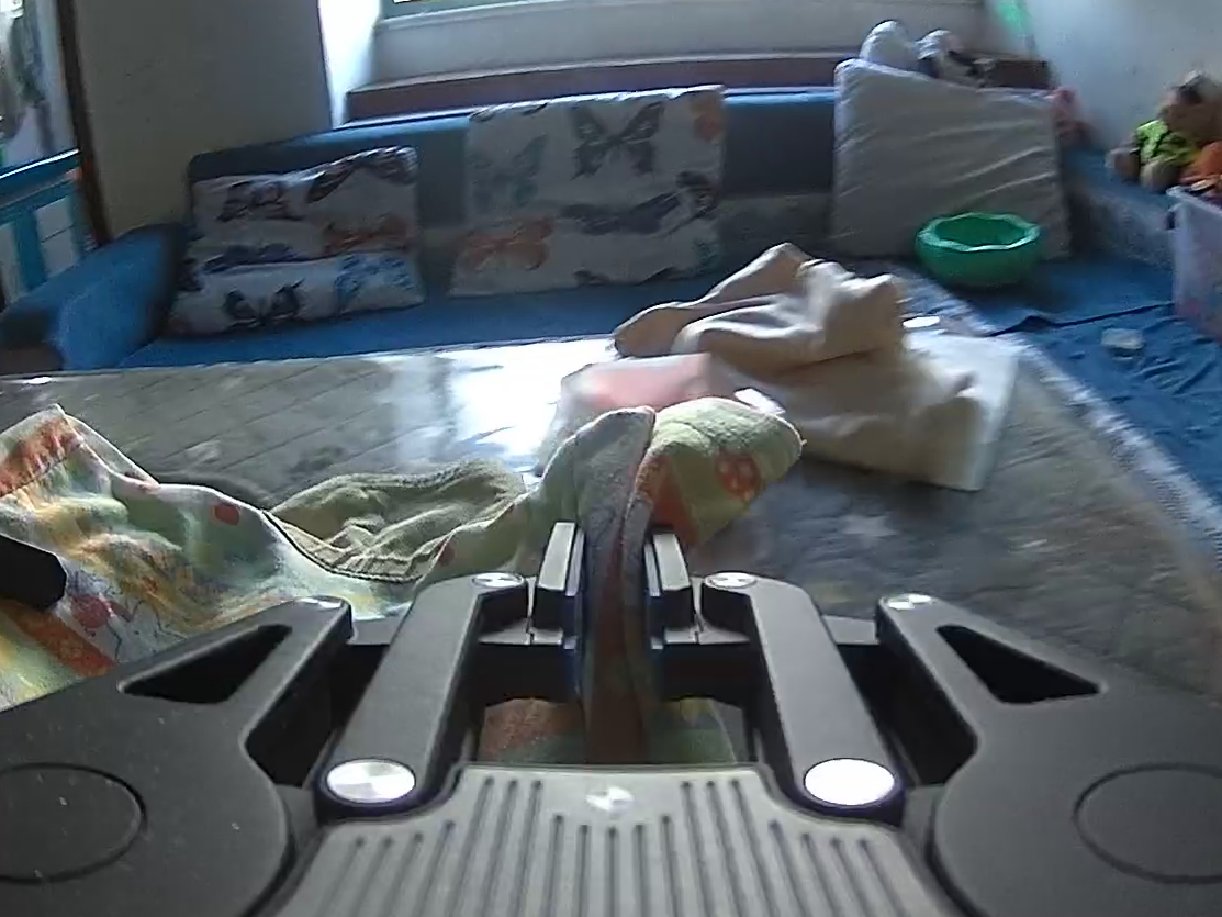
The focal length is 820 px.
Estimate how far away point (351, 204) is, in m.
1.902
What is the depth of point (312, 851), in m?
0.048
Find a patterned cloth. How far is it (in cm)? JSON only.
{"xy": [594, 188], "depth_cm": 189.2}
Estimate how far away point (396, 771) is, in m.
0.057
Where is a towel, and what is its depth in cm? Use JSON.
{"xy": [814, 336], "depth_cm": 53.1}
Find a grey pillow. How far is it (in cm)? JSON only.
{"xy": [923, 148], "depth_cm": 183.9}
